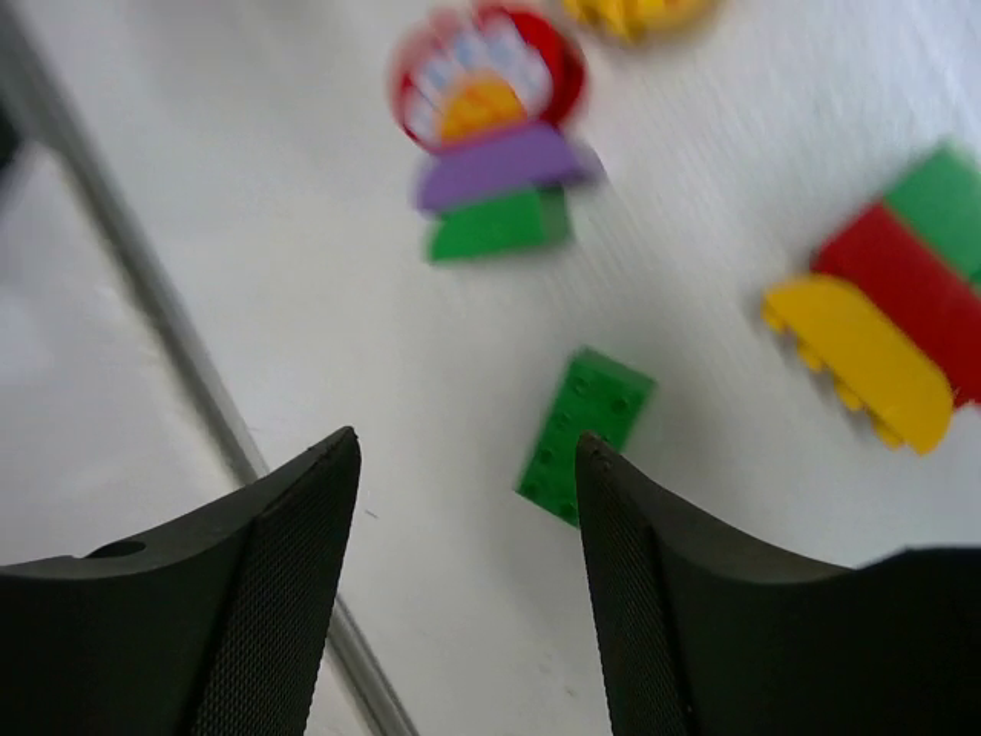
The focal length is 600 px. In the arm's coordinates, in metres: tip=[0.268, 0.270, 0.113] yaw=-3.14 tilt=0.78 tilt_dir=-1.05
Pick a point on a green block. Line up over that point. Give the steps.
Green block: pixel (601, 399)
Where the gripper would land: (569, 380)
Gap right in the image ≈ 0.013 m
Gap up in the image ≈ -0.006 m
Image right, in the arm's axes = (cos(yaw), sin(yaw)) = (cos(-3.14), sin(-3.14)) = (-1.000, -0.002)
Image up, in the arm's axes = (-sin(yaw), cos(yaw)) = (0.002, -1.000)
Move = gap right × image right + gap up × image up = 0.013 × (-1.000, -0.002) + (-0.006) × (0.002, -1.000) = (-0.013, 0.006) m
New position = tip + move = (0.268, 0.270) + (-0.013, 0.006) = (0.255, 0.276) m
Length of the move = √((-0.013)² + 0.006²) = 0.014 m
Lined up before moving (within 0.02 m)? 0.014 < 0.02, so yes
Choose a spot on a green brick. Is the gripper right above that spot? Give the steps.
Green brick: pixel (938, 198)
Where the gripper would land: (569, 380)
Gap right in the image ≈ 0.100 m
Gap up in the image ≈ 0.061 m
Image right, in the arm's axes = (cos(yaw), sin(yaw)) = (cos(-3.14), sin(-3.14)) = (-1.000, -0.002)
Image up, in the arm's axes = (-sin(yaw), cos(yaw)) = (0.002, -1.000)
Move = gap right × image right + gap up × image up = 0.100 × (-1.000, -0.002) + 0.061 × (0.002, -1.000) = (-0.100, -0.061) m
New position = tip + move = (0.268, 0.270) + (-0.100, -0.061) = (0.168, 0.209) m
Length of the move = √((-0.100)² + (-0.061)²) = 0.117 m
Lined up (within 0.02 m)? 0.117 ≥ 0.02, so no
